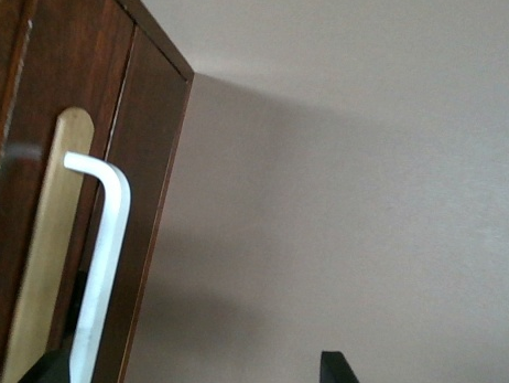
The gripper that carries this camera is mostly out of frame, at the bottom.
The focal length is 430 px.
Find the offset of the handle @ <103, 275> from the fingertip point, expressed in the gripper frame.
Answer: 4.2 cm left, 3.2 cm up, 2.6 cm forward
